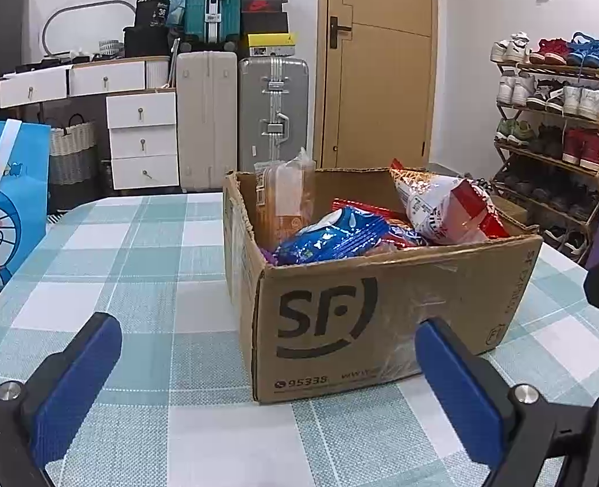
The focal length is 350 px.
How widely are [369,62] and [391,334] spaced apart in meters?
2.635

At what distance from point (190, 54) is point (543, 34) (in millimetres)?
2055

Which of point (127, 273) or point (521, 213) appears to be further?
point (521, 213)

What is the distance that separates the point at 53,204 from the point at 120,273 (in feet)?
5.682

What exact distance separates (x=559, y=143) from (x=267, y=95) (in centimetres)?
155.9

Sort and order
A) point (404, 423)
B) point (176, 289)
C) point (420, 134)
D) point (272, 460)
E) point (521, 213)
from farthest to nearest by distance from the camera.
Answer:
point (420, 134), point (521, 213), point (176, 289), point (404, 423), point (272, 460)

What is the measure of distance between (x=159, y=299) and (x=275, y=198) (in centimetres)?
14.4

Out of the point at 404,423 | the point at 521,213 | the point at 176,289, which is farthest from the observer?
the point at 521,213

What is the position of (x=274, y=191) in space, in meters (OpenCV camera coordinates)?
(-0.017, -0.037, 0.250)

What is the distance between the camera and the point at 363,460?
0.172 meters

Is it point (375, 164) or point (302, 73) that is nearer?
point (302, 73)

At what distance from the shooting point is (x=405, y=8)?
2262 mm

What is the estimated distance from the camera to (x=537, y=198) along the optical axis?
149.9 centimetres

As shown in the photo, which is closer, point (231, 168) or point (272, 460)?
point (272, 460)

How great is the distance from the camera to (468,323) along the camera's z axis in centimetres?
21.3

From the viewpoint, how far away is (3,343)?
20.4 cm

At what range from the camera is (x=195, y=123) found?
166.7cm

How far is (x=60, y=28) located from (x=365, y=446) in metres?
2.489

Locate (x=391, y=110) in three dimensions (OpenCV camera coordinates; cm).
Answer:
(74.7, -103.5, 260.2)

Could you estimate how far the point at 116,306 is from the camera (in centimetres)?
27.8

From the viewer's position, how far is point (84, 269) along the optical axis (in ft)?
1.058

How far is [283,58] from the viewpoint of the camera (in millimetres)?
1640

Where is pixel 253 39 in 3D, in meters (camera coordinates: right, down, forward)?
(-0.231, -1.092, 1.668)
